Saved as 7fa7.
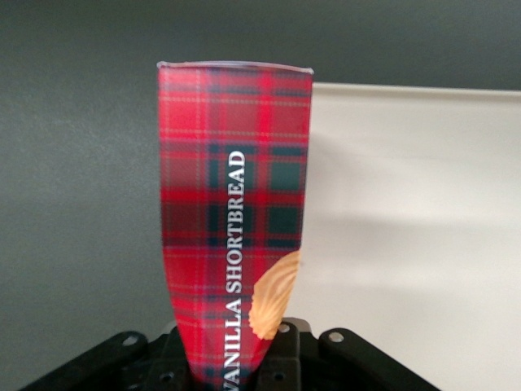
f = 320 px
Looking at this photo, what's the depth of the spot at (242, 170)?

~7.8cm

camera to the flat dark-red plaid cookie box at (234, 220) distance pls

~8.0cm

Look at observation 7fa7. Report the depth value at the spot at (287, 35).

~22.7cm

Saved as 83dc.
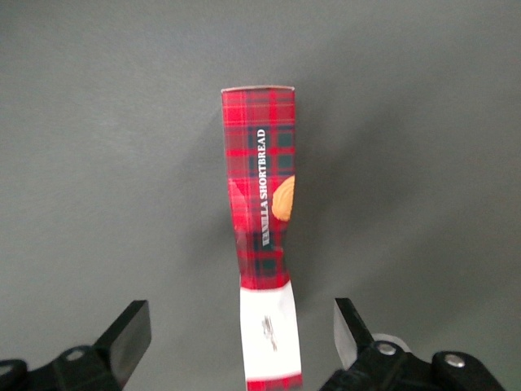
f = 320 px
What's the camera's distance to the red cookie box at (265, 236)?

~19.7cm

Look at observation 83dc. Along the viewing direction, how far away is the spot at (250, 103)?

~17.6cm

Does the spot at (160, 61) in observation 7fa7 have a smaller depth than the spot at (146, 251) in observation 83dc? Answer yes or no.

yes

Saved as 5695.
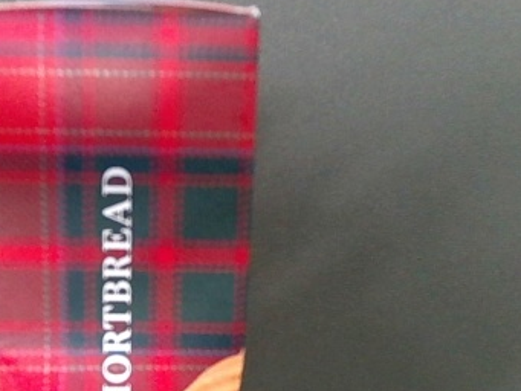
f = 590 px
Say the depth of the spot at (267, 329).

~19.0cm

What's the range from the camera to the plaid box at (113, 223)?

~7.9cm

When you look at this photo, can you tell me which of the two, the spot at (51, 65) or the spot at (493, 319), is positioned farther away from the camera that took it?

the spot at (493, 319)

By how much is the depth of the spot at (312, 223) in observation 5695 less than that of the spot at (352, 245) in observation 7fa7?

4.3cm

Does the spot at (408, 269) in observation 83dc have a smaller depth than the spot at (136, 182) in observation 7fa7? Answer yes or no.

no

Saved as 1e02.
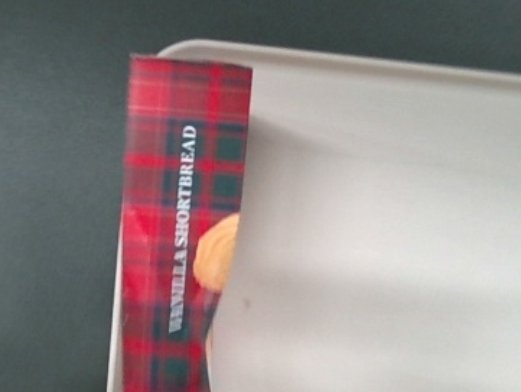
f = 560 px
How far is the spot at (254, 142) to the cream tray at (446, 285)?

~12.8cm

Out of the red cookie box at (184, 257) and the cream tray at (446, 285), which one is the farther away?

the cream tray

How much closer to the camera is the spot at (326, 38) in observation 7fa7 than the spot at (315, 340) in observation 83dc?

10.3cm

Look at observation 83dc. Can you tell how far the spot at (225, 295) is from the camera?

~31.0cm

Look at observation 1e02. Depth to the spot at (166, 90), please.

~18.5cm

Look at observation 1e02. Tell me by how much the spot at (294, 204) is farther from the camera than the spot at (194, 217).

~10.7cm

